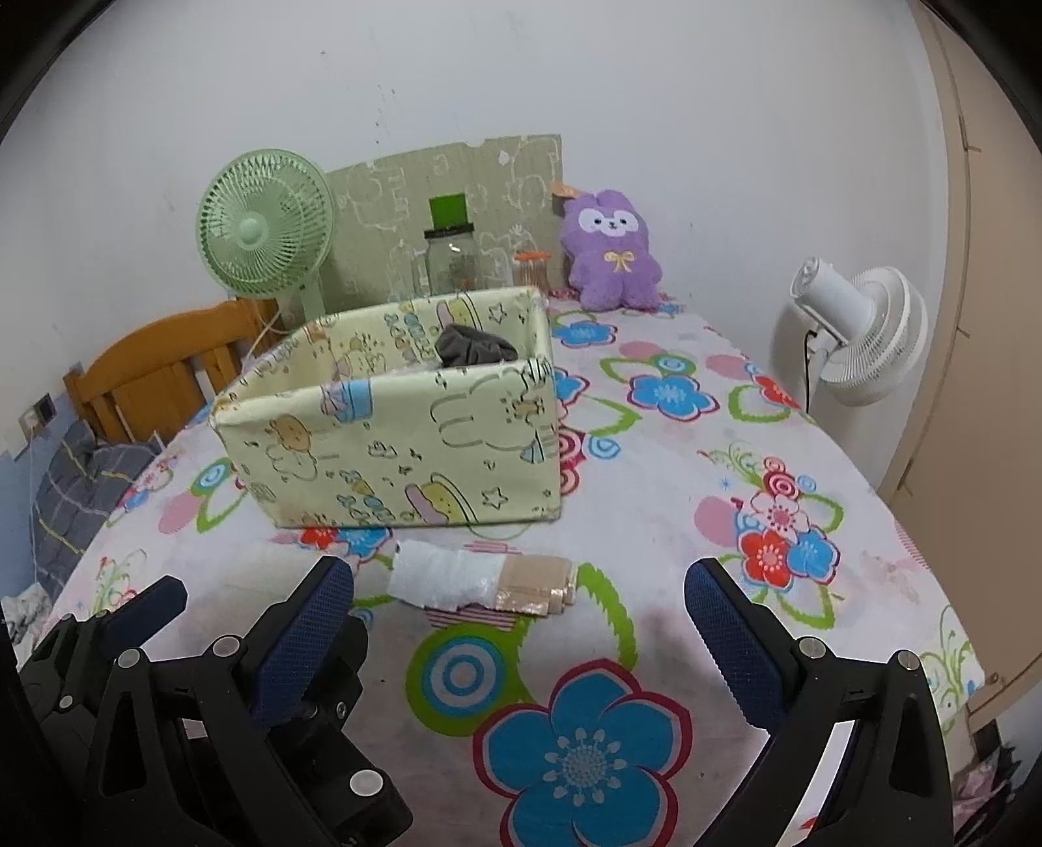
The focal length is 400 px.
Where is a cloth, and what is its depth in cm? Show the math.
Pixel: (461, 345)
Edge pixels: (436, 347), (505, 340)
Apparent size = sqrt((505 - 436)**2 + (347 - 340)**2) = 69 px
Real size ~ 4.9 cm
Depth = focal length * real size / apparent size = 400 * 4.9 / 69 = 28.4 cm
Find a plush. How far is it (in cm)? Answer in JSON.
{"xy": [617, 272], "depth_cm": 51.1}
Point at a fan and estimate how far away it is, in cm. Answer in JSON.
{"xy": [266, 213], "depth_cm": 36.6}
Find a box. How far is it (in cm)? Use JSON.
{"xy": [349, 427], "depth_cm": 18.6}
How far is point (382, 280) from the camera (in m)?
0.647
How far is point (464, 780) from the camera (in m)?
0.115
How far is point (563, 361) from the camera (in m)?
0.404
